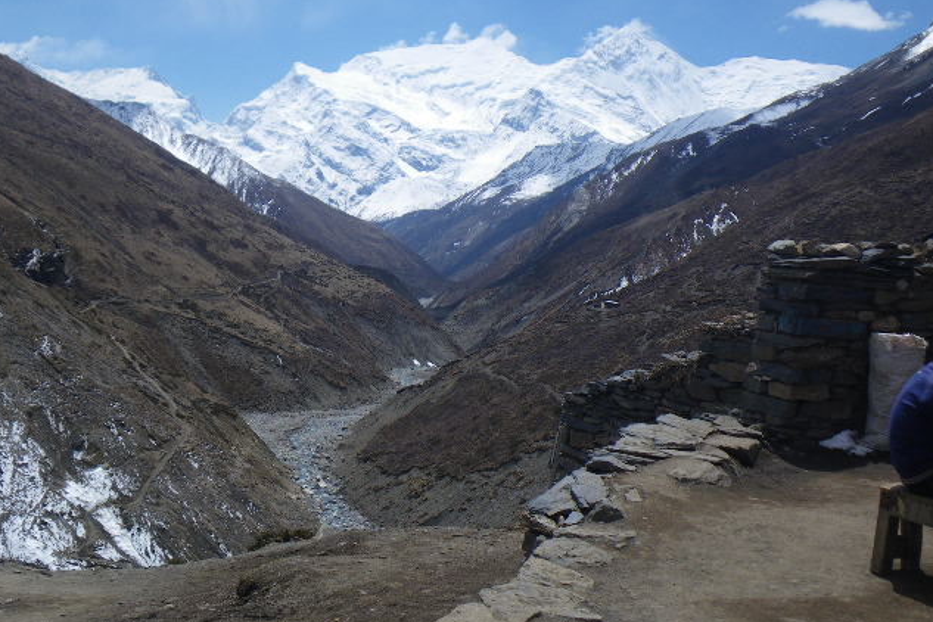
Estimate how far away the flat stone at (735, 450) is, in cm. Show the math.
Endpoints: (710, 435), (756, 462)
Physical size ≈ 36.9 cm
Size in the image = √((756 − 710)² + (462 − 435)²) = 53 px
Focal length ≈ 1020 px
Distance = focal length × physical size / size in the image = 1020 × 36.9 / 53 = 710.2 cm
